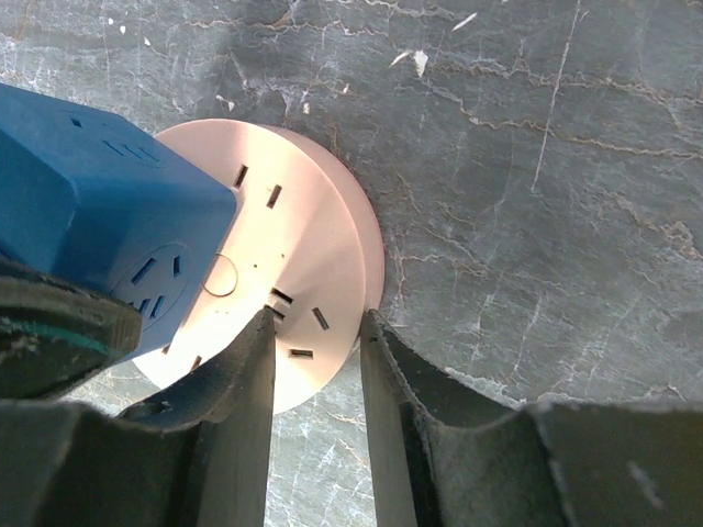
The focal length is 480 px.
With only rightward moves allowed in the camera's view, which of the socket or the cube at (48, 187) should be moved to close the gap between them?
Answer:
the cube
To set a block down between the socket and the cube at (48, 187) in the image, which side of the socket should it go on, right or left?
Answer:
left
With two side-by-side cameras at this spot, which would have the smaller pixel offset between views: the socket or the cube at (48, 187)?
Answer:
the socket
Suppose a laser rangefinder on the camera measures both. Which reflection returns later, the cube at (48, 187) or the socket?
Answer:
the socket
